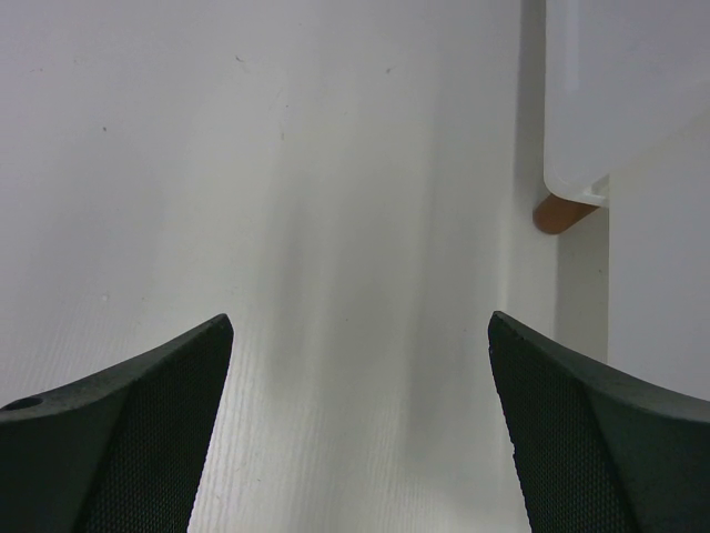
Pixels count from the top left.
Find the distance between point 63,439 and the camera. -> Point 63,439 appears at a camera distance of 6.6 centimeters.
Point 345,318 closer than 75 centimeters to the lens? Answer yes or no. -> yes
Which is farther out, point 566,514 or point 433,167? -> Of point 566,514 and point 433,167, the camera is farther from point 433,167.
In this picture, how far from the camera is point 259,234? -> The camera's distance to point 259,234 comes out to 34.1 centimeters.
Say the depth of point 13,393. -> From the viewpoint of this photo, point 13,393 is 29.3 centimeters away.
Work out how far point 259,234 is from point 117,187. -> Going straight from point 259,234 to point 117,187 covers 11.4 centimeters.
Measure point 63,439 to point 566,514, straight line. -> Going straight from point 63,439 to point 566,514 covers 9.7 centimeters.
